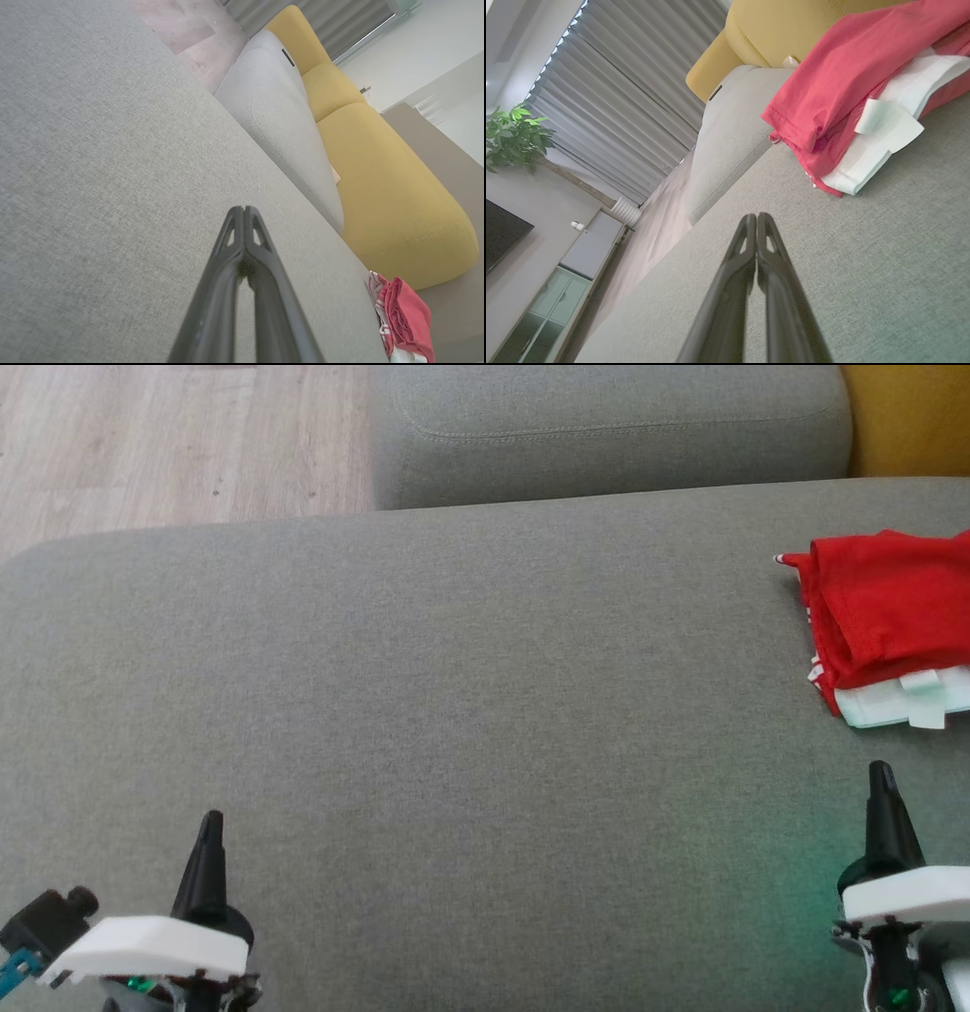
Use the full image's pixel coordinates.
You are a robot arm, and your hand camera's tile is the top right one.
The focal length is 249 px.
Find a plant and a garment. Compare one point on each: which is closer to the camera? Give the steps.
Plant: pixel (514, 136), depth ≈ 259.4 cm
Garment: pixel (859, 86), depth ≈ 19.0 cm
Compare the depths: 19.0 < 259.4
Answer: garment
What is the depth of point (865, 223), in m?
0.183
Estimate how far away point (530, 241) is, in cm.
240.6
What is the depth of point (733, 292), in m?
0.068
